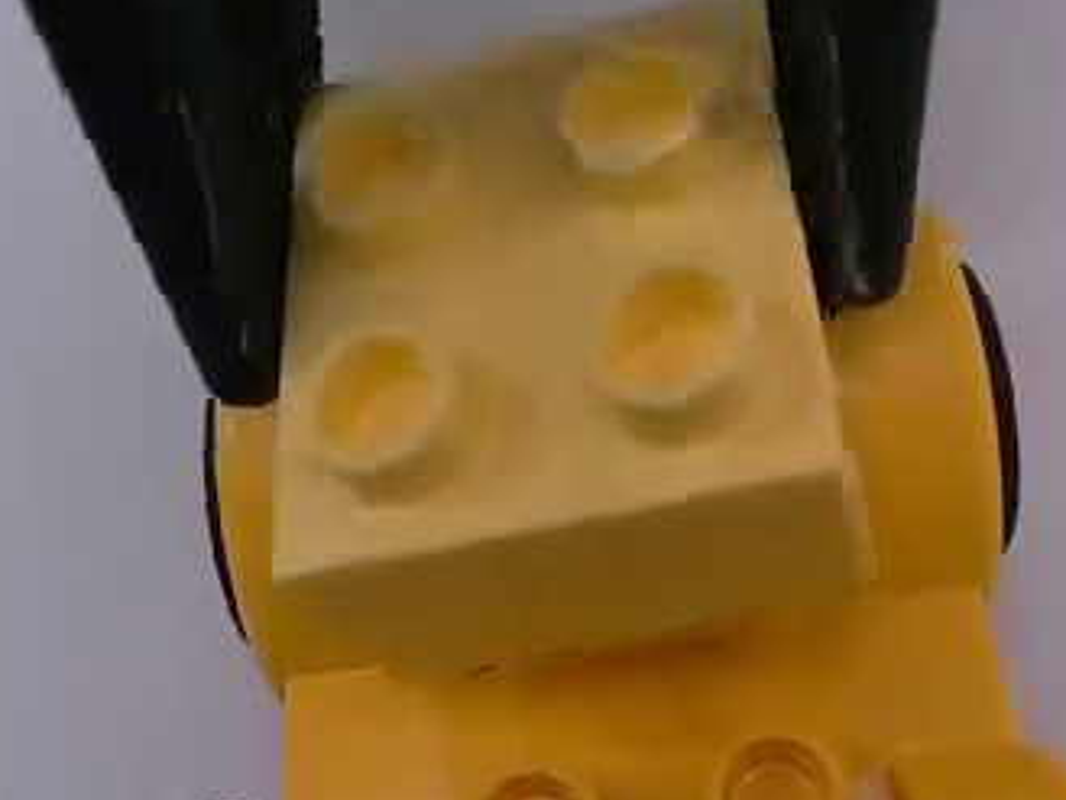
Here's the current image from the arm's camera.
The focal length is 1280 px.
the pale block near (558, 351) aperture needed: 3.1cm
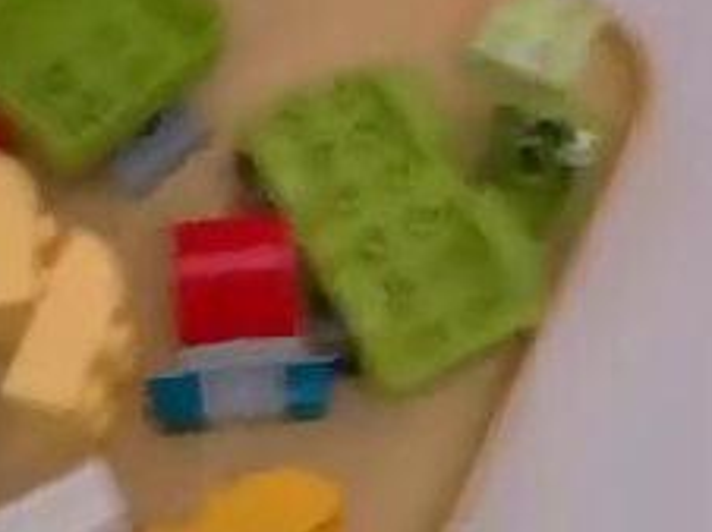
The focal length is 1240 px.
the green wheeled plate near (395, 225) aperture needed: 5.1cm
